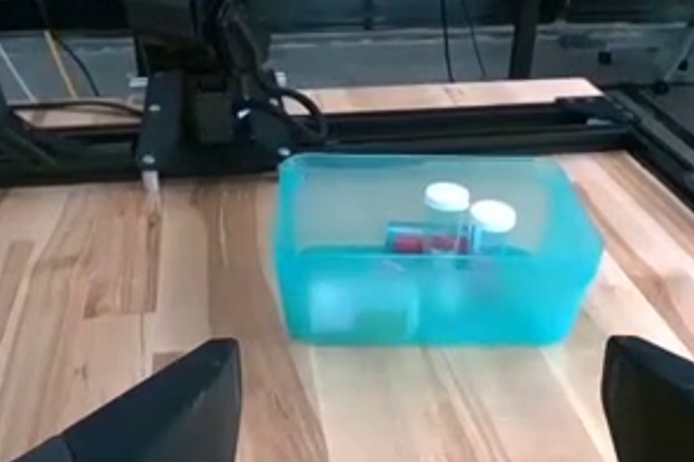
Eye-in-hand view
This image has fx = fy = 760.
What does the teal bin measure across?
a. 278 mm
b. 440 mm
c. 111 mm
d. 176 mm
d
